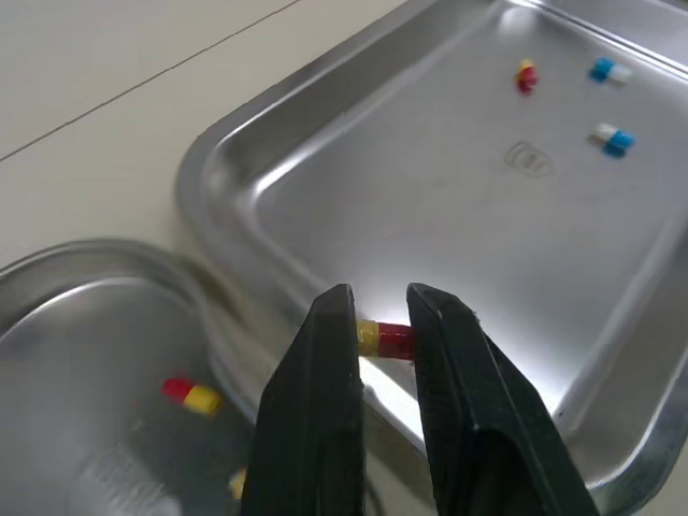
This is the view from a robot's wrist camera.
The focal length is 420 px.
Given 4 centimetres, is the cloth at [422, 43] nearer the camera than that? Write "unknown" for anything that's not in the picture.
unknown

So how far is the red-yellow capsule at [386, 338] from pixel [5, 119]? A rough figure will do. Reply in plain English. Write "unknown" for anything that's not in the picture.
Measured point to point, the red-yellow capsule at [386, 338] and pixel [5, 119] are 22 centimetres apart.

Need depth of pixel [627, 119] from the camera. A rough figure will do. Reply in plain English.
Pixel [627, 119] lies at roughly 24 centimetres from the camera.

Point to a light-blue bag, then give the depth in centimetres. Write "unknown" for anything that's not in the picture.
unknown

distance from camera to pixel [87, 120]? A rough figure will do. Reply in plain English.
Pixel [87, 120] has a depth from the camera of 21 centimetres.

